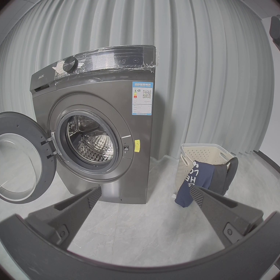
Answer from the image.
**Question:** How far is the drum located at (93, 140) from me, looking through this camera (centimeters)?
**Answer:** Somewhere near 71.8 centimeters.

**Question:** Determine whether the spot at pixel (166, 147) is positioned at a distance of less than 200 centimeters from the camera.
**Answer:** Yes

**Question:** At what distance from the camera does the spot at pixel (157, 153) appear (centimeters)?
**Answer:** Somewhere near 103.1 centimeters.

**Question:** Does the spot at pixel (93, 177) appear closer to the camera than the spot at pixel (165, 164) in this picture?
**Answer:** Yes

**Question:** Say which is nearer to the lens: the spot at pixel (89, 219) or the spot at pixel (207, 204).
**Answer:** It's the spot at pixel (207, 204).

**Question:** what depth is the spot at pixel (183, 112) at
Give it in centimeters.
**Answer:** Approximately 84.8 centimeters.

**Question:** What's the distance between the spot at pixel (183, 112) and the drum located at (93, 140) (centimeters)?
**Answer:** approx 86.0 centimeters

